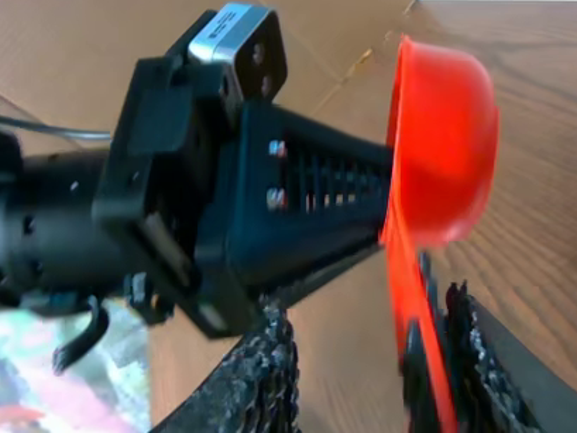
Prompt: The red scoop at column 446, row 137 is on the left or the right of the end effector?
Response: right

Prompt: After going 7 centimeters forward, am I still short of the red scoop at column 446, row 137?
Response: no

